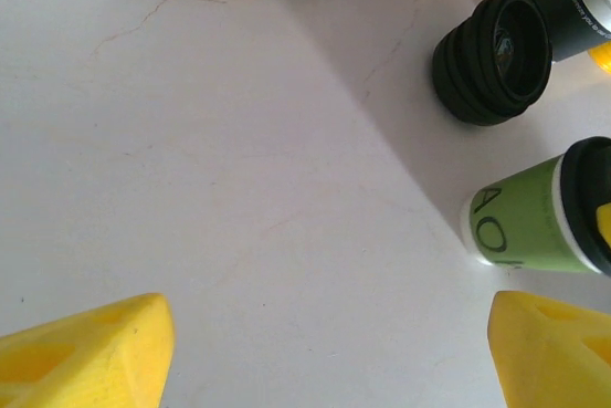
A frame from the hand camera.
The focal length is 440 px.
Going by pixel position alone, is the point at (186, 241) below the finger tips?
no
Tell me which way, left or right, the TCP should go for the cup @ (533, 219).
right
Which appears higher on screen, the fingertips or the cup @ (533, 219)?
the cup @ (533, 219)
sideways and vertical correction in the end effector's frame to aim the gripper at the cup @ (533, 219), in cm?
right 13.0 cm, then down 8.4 cm
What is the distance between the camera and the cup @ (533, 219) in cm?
27.3 cm
